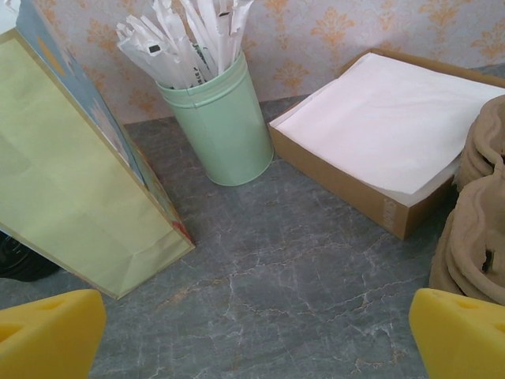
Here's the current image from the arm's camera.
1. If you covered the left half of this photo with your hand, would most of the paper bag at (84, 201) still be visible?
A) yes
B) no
B
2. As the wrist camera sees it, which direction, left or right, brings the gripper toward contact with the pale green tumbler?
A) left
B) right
A
